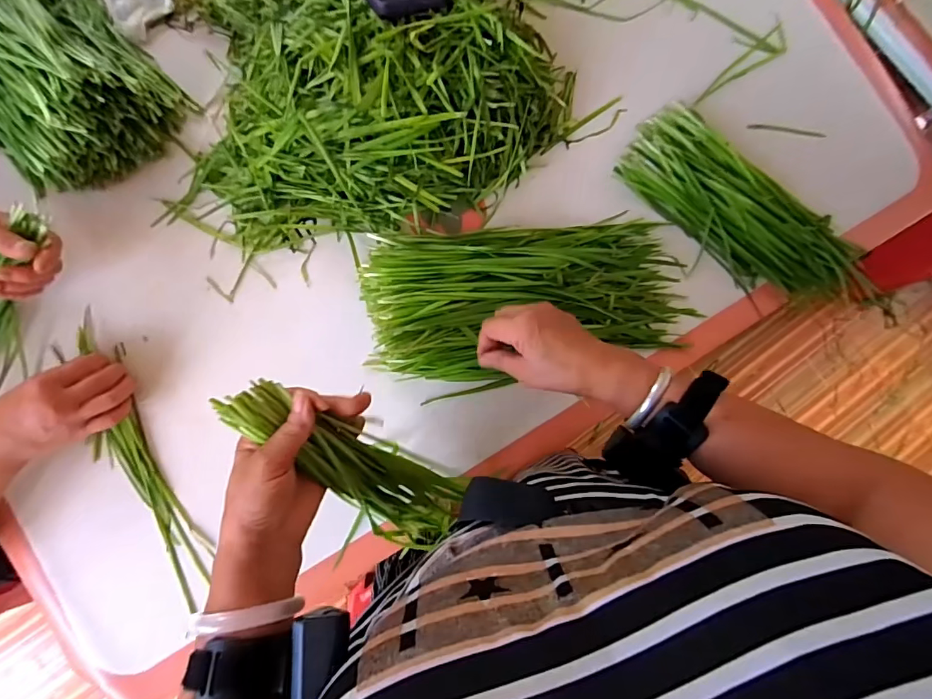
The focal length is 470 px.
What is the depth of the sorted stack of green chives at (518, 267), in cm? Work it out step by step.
Edge pixels: (373, 353), (702, 316)
True size ≈ 36.5 cm
Apparent size = sqrt((702 - 373)^2 + (353 - 316)^2) = 331 px
Distance from the camera = focal length * true size / apparent size = 470 * 36.5 / 331 = 51.8 cm
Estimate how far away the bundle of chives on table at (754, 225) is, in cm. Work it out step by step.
Edge pixels: (643, 121), (893, 322)
True size ≈ 38.8 cm
Apparent size = sqrt((893 - 643)^2 + (322 - 121)^2) = 321 px
Distance from the camera = focal length * true size / apparent size = 470 * 38.8 / 321 = 56.8 cm
